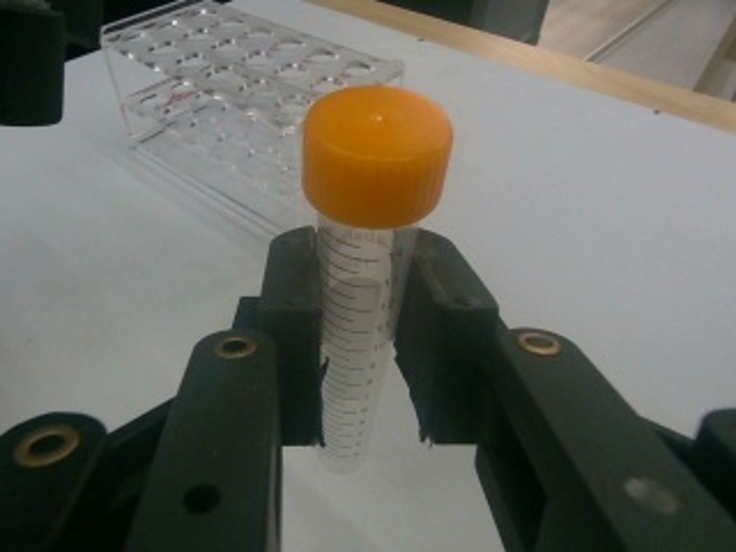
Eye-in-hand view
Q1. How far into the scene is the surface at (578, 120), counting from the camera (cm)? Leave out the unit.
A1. 36.3

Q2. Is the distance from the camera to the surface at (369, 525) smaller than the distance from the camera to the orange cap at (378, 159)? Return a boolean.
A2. False

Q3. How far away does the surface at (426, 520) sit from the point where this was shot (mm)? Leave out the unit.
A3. 173

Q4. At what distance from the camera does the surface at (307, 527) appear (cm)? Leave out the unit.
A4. 16.7

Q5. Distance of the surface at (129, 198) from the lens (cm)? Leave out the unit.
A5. 28.0

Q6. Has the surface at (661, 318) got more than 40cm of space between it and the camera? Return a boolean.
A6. False

